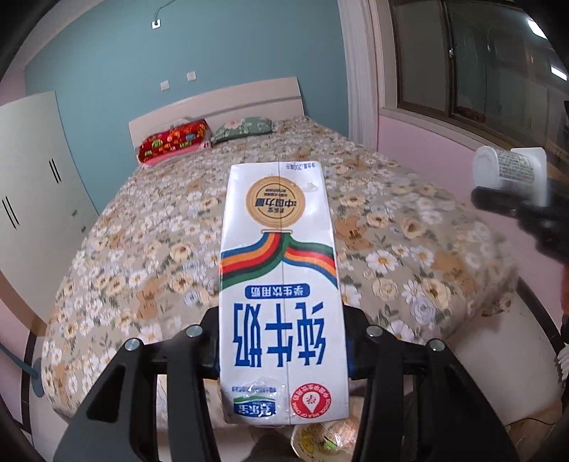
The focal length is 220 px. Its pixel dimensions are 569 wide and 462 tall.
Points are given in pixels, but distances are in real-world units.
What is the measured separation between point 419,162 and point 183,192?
69.30 inches

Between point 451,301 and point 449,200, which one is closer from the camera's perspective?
point 451,301

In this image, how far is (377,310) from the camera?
407 mm

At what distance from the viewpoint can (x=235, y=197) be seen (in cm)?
9.6

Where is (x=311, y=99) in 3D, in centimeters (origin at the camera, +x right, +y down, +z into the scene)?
(25.3, -145.2, 197.3)

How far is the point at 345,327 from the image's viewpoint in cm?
8.2

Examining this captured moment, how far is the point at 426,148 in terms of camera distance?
4.526 feet

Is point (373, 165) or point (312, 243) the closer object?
point (312, 243)

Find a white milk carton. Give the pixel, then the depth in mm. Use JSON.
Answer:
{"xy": [281, 284], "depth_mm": 81}

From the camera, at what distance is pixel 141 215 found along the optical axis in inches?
36.83

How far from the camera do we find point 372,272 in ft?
1.59

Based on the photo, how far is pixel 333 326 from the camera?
75 mm

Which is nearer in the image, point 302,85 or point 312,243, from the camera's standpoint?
point 312,243

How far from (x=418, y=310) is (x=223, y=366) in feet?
1.51

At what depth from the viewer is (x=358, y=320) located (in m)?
0.09

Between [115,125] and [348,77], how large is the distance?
2.46m

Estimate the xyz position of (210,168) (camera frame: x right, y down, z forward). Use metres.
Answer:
(-0.472, -0.416, 1.234)

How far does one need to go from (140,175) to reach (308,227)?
76.48 inches
